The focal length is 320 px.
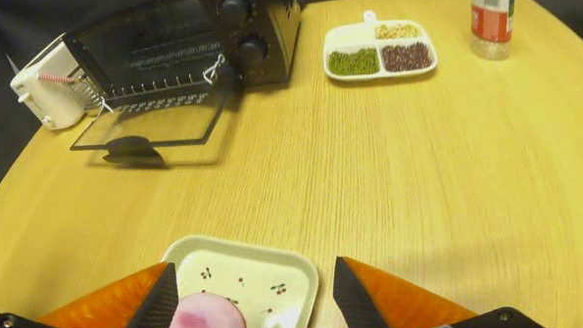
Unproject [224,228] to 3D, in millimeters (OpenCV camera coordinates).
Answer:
(-60, 69, 283)

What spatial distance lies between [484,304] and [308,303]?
13.5 centimetres

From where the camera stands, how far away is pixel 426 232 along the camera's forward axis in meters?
0.232

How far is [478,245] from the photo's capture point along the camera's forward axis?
21.0 cm

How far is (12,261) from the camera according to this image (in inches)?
11.96

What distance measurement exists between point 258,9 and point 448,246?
325 millimetres

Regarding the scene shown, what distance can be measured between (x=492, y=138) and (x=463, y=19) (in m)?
0.304

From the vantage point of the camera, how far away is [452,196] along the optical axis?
0.246 metres

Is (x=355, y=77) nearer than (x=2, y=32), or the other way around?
(x=355, y=77)

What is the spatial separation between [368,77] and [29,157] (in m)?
0.686

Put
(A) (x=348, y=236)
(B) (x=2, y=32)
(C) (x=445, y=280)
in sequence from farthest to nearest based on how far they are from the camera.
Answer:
(B) (x=2, y=32) > (A) (x=348, y=236) > (C) (x=445, y=280)

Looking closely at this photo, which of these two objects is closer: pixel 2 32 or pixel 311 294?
pixel 311 294

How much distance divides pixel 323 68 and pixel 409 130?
0.178 meters

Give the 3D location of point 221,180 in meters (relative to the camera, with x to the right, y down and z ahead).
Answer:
(-0.073, 0.021, 0.327)

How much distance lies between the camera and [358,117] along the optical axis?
34.0cm

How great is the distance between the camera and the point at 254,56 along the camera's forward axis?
0.354 metres

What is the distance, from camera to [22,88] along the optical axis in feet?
1.347

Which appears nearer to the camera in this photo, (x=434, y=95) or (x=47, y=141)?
(x=434, y=95)

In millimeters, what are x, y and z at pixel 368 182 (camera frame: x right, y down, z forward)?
(70, 20, 280)

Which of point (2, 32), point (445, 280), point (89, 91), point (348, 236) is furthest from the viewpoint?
point (2, 32)

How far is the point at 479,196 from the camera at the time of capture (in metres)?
0.238

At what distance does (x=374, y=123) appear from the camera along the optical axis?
32.6cm

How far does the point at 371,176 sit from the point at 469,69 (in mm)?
225
